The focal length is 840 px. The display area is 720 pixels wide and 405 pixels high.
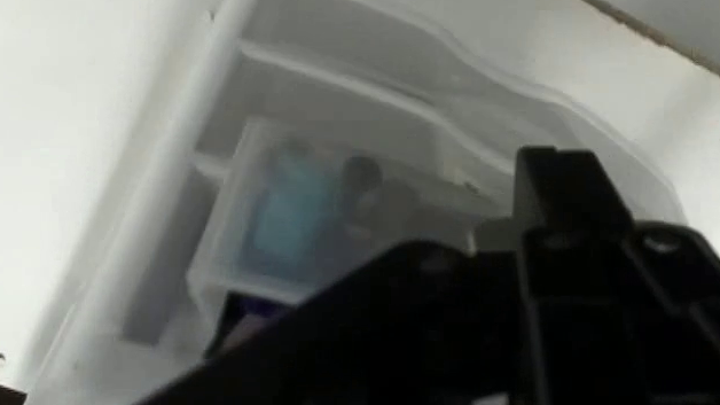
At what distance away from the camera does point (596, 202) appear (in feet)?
0.472

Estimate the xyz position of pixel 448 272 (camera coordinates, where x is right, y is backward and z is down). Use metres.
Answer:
(0.013, -0.119, 0.010)

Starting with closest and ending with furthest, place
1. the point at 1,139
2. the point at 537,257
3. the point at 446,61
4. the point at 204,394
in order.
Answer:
the point at 204,394, the point at 537,257, the point at 446,61, the point at 1,139

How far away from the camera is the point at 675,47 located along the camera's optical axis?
28.7 cm

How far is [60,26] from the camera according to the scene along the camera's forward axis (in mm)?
290

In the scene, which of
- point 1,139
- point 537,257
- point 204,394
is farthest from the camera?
point 1,139

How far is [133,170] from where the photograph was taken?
32.5 cm

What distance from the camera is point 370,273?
0.118m

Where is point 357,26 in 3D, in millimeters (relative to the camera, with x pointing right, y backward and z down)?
(-1, -263, -55)

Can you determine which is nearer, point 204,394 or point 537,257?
point 204,394

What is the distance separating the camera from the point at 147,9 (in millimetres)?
284

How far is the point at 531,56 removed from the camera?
0.286m

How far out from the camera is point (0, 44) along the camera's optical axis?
0.973ft

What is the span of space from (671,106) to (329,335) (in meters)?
0.227

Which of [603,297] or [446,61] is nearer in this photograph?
[603,297]

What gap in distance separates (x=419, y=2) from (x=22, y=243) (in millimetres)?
193

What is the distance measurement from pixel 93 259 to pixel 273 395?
0.280 m

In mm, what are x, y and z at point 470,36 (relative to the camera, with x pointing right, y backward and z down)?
(38, -283, -57)

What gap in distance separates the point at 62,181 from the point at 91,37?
6.7cm

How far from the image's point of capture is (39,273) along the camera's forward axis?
14.33 inches

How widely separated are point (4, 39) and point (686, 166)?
248 mm

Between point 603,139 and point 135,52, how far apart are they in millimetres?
167

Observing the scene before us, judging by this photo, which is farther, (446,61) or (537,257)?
(446,61)
